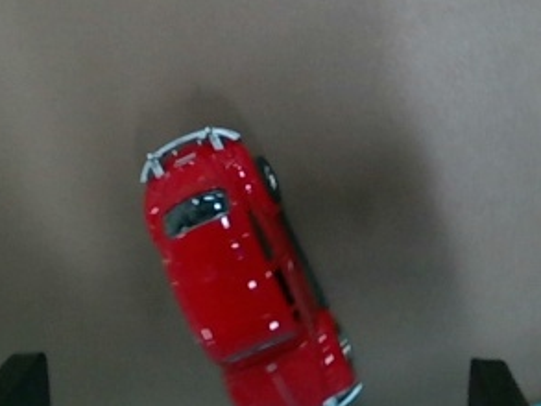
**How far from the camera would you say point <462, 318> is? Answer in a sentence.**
In this image, the depth of point <462, 318> is roughly 27.0 cm.

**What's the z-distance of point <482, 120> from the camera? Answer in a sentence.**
Point <482, 120> sits 25.2 cm from the camera.

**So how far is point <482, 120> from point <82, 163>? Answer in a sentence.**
A string stretched from point <482, 120> to point <82, 163> would measure 15.0 cm.

